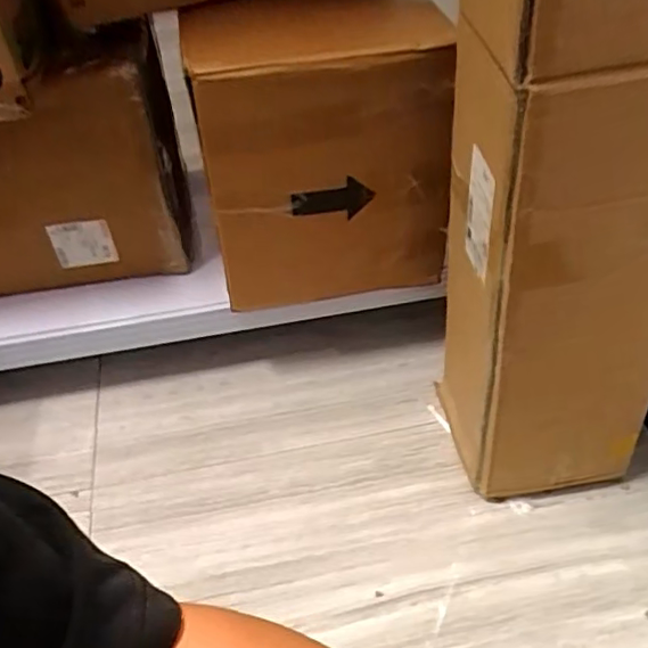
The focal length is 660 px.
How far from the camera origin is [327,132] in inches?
30.11

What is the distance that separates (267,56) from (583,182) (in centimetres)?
36.6

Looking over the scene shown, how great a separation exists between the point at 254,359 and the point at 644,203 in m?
0.655

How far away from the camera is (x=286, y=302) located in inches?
36.46

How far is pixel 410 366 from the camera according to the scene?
103.1 centimetres

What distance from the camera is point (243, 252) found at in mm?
862

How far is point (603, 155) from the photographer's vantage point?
0.539 meters

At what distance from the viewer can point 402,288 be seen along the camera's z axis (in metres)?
0.953

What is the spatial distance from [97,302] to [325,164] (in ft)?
1.375

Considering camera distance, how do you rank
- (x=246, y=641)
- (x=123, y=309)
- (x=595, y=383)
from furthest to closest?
(x=123, y=309) → (x=595, y=383) → (x=246, y=641)

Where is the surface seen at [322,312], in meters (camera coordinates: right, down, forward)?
(-0.001, -0.017, 0.976)

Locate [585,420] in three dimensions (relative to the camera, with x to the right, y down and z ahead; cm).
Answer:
(29.8, 11.0, 73.7)

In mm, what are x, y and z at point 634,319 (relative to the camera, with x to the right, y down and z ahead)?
(314, -5, 656)

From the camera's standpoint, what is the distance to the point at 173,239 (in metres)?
0.952

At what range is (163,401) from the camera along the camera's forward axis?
992 millimetres

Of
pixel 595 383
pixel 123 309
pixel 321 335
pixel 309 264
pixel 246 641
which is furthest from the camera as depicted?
pixel 321 335

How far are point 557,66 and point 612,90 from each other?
0.061 metres

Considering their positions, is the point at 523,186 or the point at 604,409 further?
the point at 604,409

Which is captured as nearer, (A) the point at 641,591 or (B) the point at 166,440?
(A) the point at 641,591

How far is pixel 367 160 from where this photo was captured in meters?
0.794

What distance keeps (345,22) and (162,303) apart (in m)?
0.467

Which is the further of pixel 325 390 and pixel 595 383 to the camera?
pixel 325 390

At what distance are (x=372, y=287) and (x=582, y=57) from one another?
1.586 ft
